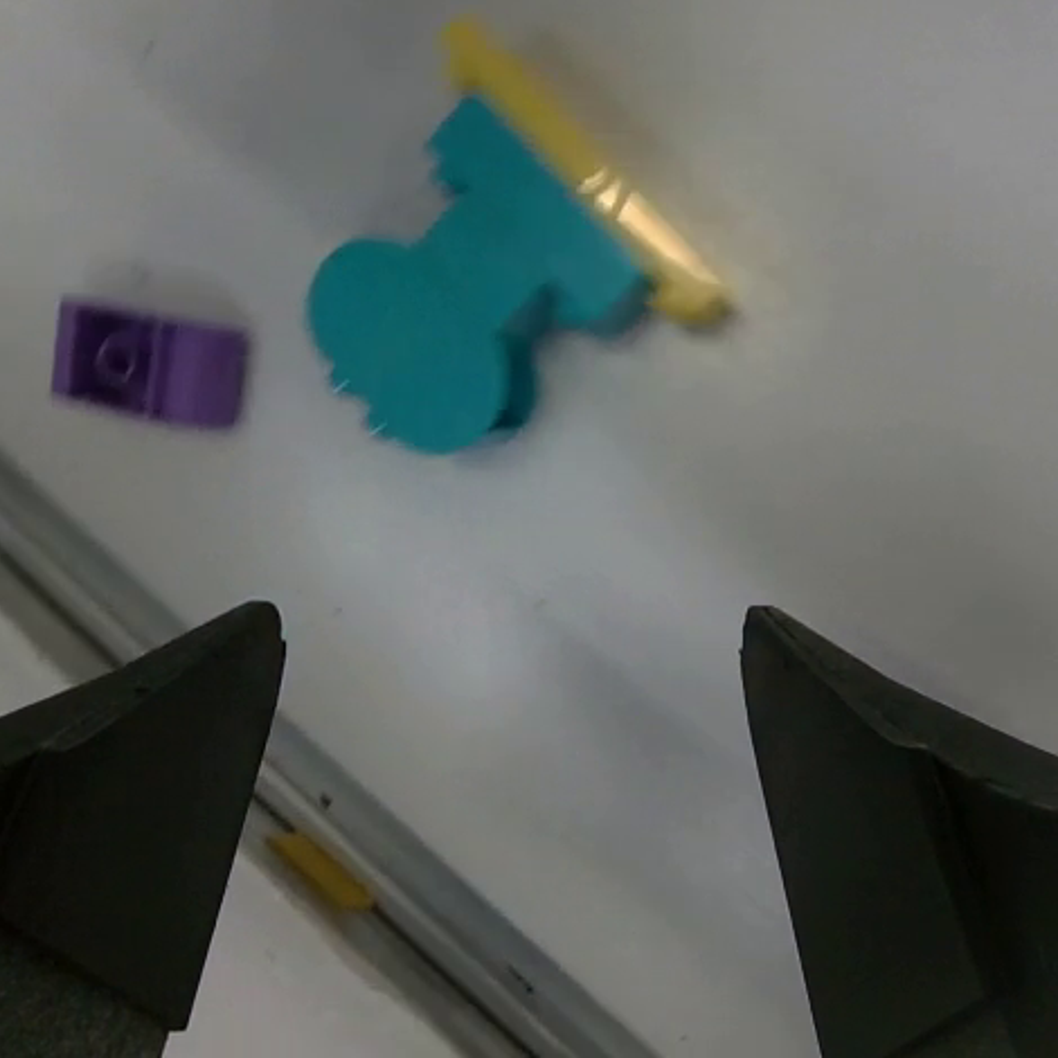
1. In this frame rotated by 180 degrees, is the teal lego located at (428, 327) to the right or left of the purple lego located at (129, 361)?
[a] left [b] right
[a]
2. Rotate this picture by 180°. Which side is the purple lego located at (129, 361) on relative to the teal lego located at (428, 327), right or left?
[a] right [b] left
[a]
